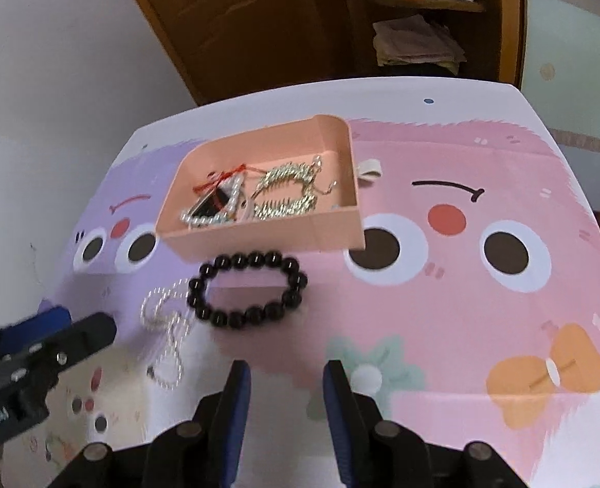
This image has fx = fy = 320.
Q1. camera to the pink tray located at (339, 137) distance pls
Report lengths in cm. Number only.
A1. 29.9

Q2. I'd like the distance from the camera to the spot at (537, 310). Report lengths in cm. Number only.
A2. 18.1

Q3. Estimate the distance that separates the spot at (347, 307) and the pink tray located at (339, 137). Report lengths in cm. Number only.
A3. 17.1

Q4. Figure out whether the spot at (464, 281) or the spot at (26, 181) is nearer the camera.
A4. spot at (464, 281)

Q5. need distance the spot at (537, 310) to the spot at (441, 41)
Report lengths in cm. Number only.
A5. 103.9

Q6. In three-dimensional space, how far apart are the spot at (26, 181) and the spot at (464, 281) in cm? Number only.
A6. 103.1

